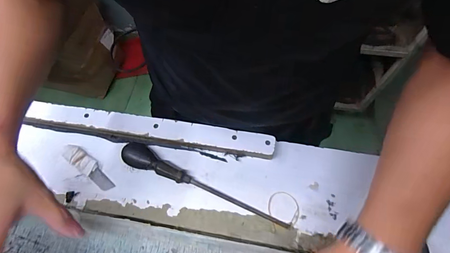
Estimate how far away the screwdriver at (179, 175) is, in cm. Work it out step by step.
Edges: (121, 158), (291, 225)
Real size across the line of sight ~ 27.9 cm
Size in the image = sqrt((291 - 121)**2 + (225 - 158)**2) = 183 px
Focal length ~ 270 px
Depth = focal length * real size / size in the image = 270 * 27.9 / 183 = 41.2 cm
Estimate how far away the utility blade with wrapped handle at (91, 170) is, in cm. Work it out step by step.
Edges: (65, 146), (113, 188)
Real size across the line of sight ~ 10.1 cm
Size in the image = sqrt((113 - 65)**2 + (188 - 146)**2) = 64 px
Depth = focal length * real size / size in the image = 270 * 10.1 / 64 = 42.6 cm
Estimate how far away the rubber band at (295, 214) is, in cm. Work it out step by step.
Edges: (283, 191), (283, 227)
Real size across the line of sight ~ 5.3 cm
Size in the image = 227 - 191 = 36 px
Depth = focal length * real size / size in the image = 270 * 5.3 / 36 = 39.8 cm
